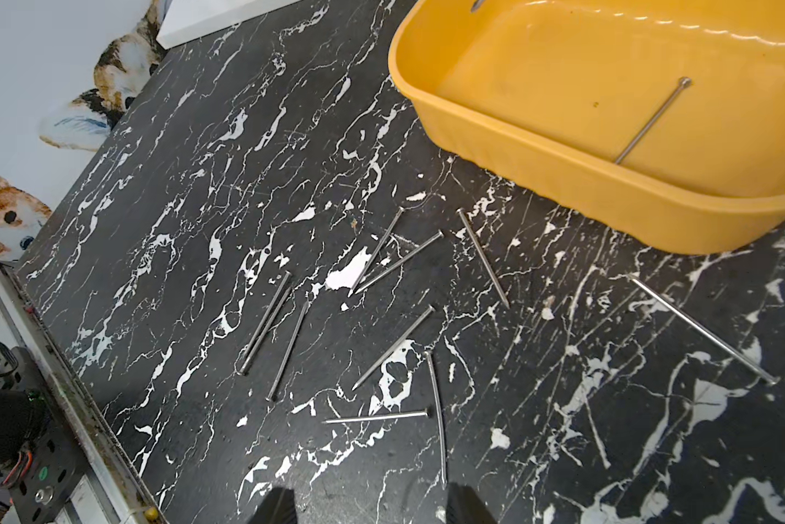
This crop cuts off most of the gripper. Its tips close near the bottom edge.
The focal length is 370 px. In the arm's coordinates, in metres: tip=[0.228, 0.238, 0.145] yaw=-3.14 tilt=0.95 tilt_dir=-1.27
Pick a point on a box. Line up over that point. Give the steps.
Box: pixel (546, 159)
Spot straight below the gripper: (462, 488)
Gap right in the image: about 0.067 m
Gap up in the image: about 0.147 m
Image right, in the arm's axes = (cos(yaw), sin(yaw)) = (cos(-3.14), sin(-3.14)) = (-1.000, -0.002)
Image up, in the arm's axes = (-sin(yaw), cos(yaw)) = (0.002, -1.000)
Move = gap right * image right + gap up * image up = 0.067 * (-1.000, -0.002) + 0.147 * (0.002, -1.000) = (-0.067, -0.147) m
Goal = tip + move = (0.228, 0.238) + (-0.067, -0.147) = (0.161, 0.091) m
Distance to move = sqrt((-0.067)^2 + (-0.147)^2) = 0.162 m
Lined up already (within 0.02 m)? 0.162 >= 0.02, so no
